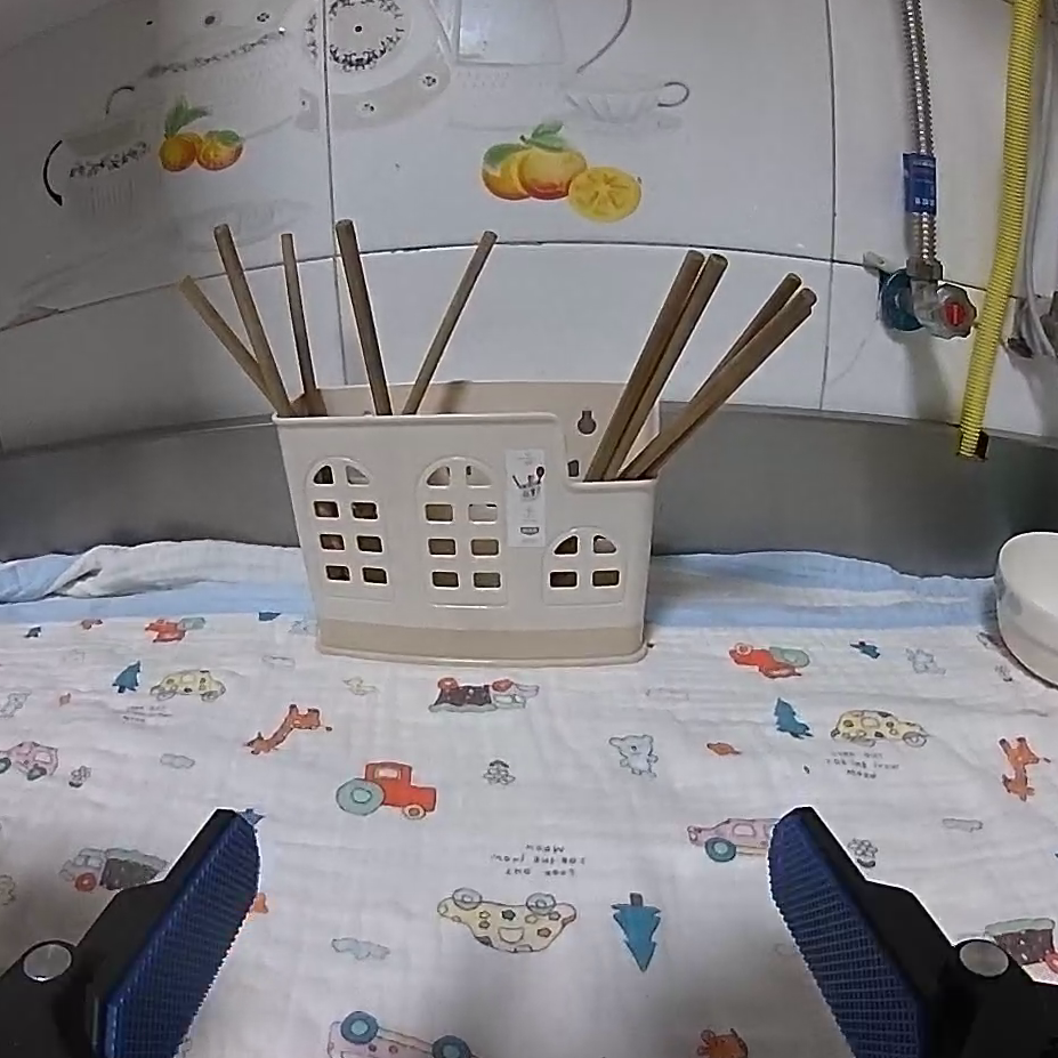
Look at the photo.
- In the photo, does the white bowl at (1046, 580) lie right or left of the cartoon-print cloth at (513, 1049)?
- Right
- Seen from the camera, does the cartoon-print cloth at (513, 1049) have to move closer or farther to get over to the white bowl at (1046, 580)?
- Farther
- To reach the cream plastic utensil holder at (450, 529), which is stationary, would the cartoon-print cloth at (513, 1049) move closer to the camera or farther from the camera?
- Farther
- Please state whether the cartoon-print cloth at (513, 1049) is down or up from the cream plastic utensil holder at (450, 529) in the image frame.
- Down
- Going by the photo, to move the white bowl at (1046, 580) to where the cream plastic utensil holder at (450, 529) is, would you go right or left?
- Left
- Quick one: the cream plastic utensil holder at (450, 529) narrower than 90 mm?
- No
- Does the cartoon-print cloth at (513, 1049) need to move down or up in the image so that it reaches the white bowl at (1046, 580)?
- Up
